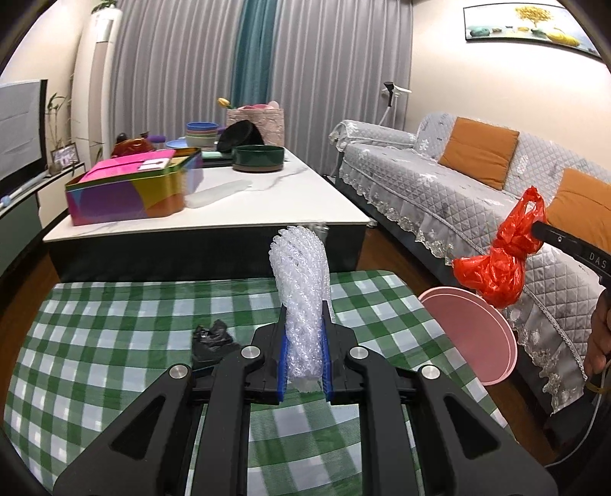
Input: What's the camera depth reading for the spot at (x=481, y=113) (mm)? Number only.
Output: 1115
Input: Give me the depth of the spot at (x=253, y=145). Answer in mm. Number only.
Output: 656
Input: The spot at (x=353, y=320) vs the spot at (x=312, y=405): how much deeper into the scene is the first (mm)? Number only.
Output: 111
